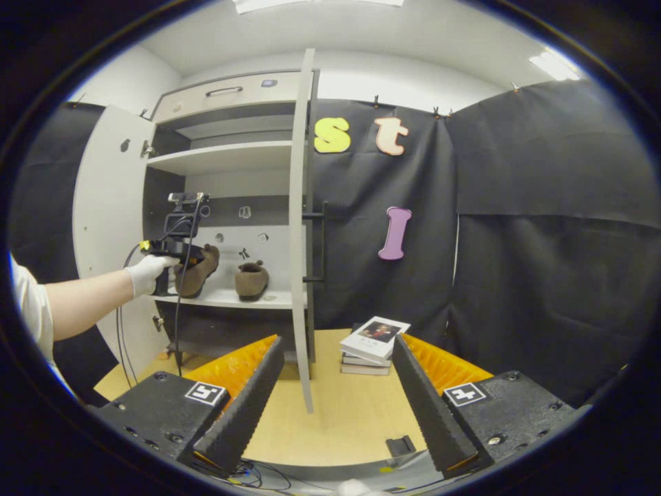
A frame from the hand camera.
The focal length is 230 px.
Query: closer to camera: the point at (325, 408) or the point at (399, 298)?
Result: point at (325, 408)
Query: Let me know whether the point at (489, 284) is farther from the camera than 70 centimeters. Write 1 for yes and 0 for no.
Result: 1
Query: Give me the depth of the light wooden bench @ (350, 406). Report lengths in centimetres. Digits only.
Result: 47.1
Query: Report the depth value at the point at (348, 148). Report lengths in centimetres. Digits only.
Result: 102.3
